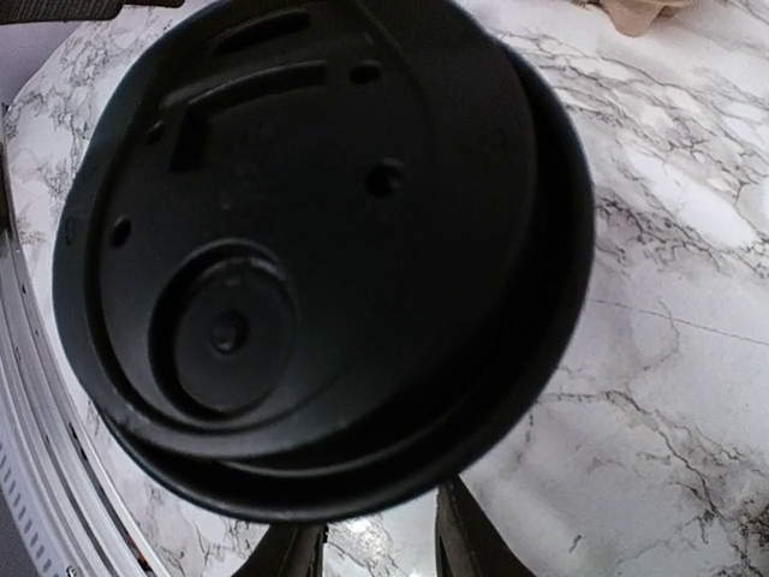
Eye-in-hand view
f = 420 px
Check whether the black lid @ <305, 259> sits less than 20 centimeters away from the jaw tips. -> yes
